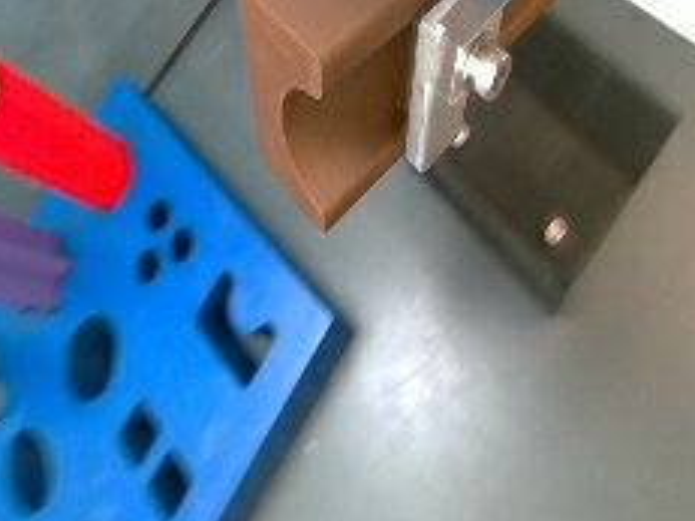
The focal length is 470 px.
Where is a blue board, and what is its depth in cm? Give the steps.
Position in the image: (182, 359)
Edges: (38, 316), (281, 455)
Apparent span = √((281 - 38)² + (455 - 316)²) = 280 px
Real span ≈ 19.0 cm
Distance = focal length × real span / apparent span = 470 × 19.0 / 280 = 31.9 cm
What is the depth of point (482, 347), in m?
0.291
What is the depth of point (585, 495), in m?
0.259
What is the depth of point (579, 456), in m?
0.264
